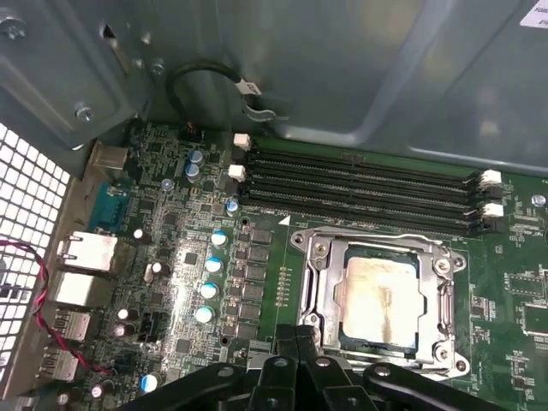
Now find how far the cpu cover at (322, 256) is from the point at (196, 285). Answer in meters. Answer in JSON. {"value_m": 0.071}
Okay, how far behind the point at (98, 240) does the point at (318, 129) sit? Answer in meters. Answer in JSON. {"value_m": 0.048}
Kindly provide the distance between the point at (98, 240) and the point at (318, 129). Answer in meters. Answer in JSON. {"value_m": 0.138}
Which one is farther, camera-wise: the point at (502, 44) or the cpu cover at (322, 256)? Answer in JSON. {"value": "cpu cover at (322, 256)"}
distance camera the point at (175, 213)
Answer in meters. Answer in JSON. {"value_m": 0.198}
What distance separates the point at (502, 44) from the point at (308, 373)? Answer in meters. Answer in JSON. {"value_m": 0.139}
